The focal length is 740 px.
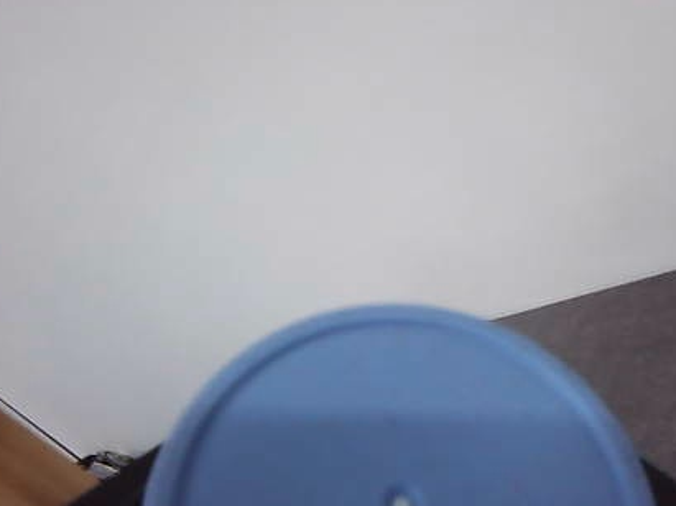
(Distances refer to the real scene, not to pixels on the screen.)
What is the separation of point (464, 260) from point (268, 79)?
220 millimetres

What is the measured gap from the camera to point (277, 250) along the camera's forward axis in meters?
0.745

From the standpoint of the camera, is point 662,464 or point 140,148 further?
point 140,148

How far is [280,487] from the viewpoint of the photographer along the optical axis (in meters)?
0.083

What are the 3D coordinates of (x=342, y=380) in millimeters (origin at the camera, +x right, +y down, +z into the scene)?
(1, 16, 93)

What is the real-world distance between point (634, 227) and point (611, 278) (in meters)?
0.055

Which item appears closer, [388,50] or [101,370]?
[388,50]

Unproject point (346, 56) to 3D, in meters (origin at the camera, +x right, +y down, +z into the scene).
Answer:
(0.006, -0.145, 0.555)

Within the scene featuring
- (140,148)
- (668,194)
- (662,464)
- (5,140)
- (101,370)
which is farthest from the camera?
(101,370)

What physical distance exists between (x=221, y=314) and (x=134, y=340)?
0.170 meters

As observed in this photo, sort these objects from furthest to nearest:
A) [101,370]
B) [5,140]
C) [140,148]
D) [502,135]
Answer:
[101,370]
[5,140]
[140,148]
[502,135]

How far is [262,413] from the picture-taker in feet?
0.295

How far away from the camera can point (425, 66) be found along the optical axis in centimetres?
52.9

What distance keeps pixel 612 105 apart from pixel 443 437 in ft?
1.439

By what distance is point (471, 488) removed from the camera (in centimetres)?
8.3

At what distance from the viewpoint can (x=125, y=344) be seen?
976 millimetres

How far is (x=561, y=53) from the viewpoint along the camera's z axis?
0.471 meters

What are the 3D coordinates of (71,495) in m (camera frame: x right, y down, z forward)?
(-0.058, 0.053, 0.166)

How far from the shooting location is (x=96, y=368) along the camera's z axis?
1049 mm

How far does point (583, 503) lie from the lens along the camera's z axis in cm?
8.2

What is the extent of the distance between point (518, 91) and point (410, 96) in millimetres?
85

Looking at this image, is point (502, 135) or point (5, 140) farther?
point (5, 140)

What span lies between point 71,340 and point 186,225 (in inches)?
13.87
